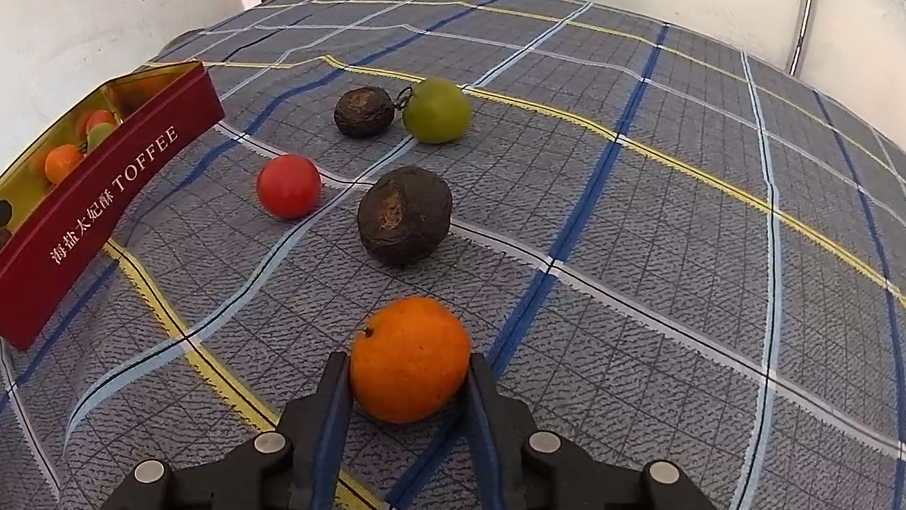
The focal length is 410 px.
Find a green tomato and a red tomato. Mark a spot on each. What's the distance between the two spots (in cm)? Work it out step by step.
Green tomato: pixel (437, 111), depth ≈ 19.6 cm
Red tomato: pixel (289, 186), depth ≈ 17.4 cm
Offset in the image plane ≈ 7.9 cm
Depth offset = 19.6 - 17.4 = 2.2 cm
Total distance = sqrt(offset in the image plane^2 + depth offset^2) = sqrt(7.9^2 + 2.2^2) = 8.2 cm
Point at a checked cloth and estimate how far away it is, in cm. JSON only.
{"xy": [642, 242], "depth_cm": 15.5}
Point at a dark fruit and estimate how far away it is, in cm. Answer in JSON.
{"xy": [405, 216], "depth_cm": 14.8}
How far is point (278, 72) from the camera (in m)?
0.33
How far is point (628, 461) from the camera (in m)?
0.10
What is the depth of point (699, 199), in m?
0.17
